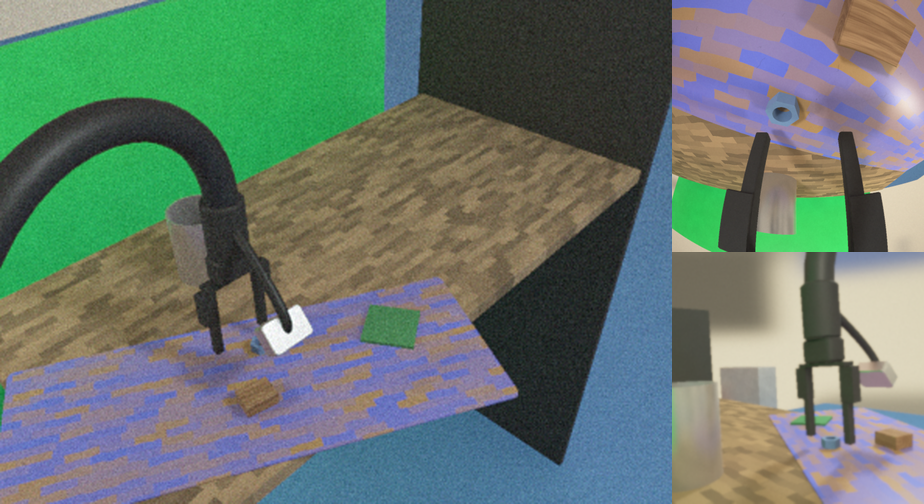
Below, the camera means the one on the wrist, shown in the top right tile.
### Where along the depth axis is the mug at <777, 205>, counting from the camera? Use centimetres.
20.1 centimetres.

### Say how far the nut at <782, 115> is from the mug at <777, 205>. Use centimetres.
16.6 centimetres.

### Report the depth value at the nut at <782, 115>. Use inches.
4.8 inches.

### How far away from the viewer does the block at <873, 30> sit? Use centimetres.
5.1 centimetres.

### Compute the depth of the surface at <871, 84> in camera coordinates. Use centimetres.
9.8 centimetres.

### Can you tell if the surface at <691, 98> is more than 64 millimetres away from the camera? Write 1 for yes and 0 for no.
1

